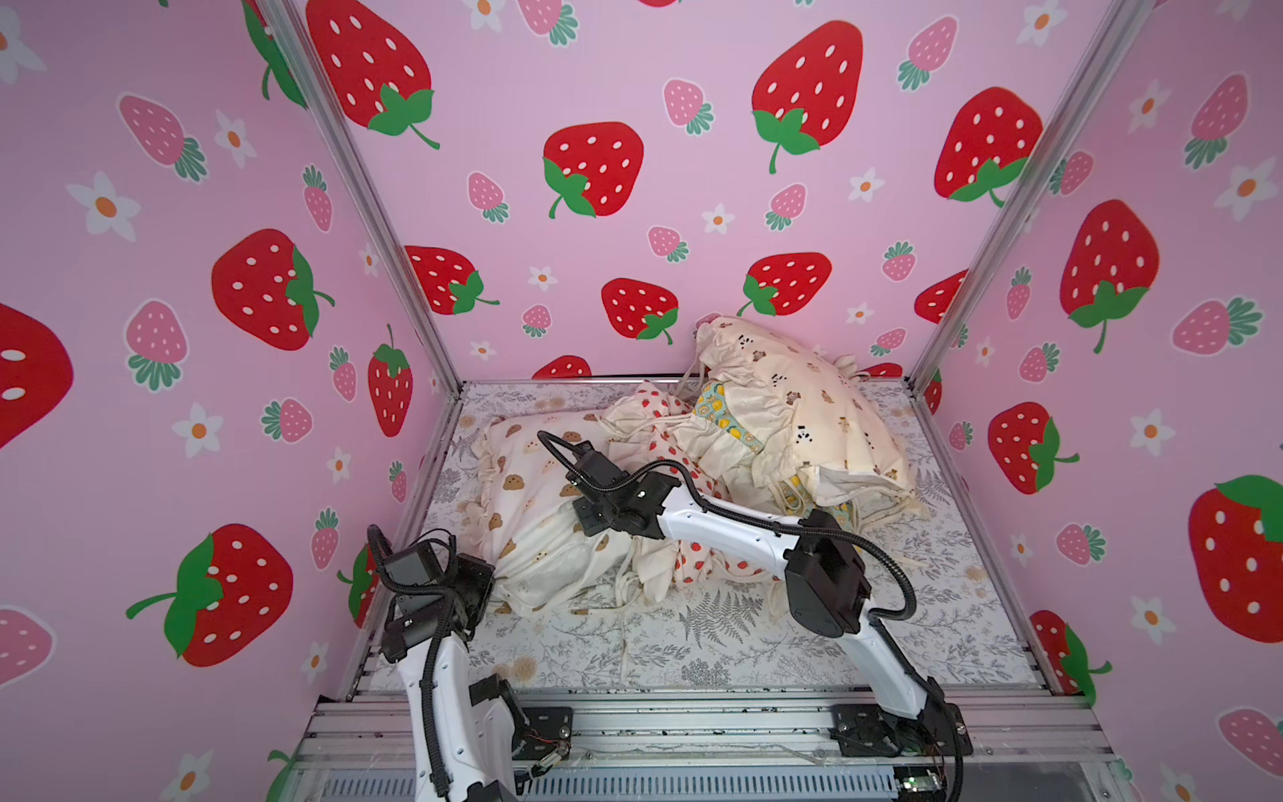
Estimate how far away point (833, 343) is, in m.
1.207
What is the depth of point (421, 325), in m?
1.092
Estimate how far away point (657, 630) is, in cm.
86.0
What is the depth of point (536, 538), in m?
0.847
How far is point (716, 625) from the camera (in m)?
0.864
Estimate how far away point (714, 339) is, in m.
1.083
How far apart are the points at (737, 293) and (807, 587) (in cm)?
75.5
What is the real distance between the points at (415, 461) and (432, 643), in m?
0.704
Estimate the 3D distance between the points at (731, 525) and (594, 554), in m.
0.343
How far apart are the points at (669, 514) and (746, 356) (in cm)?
49.3
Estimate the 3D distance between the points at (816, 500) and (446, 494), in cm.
75.4
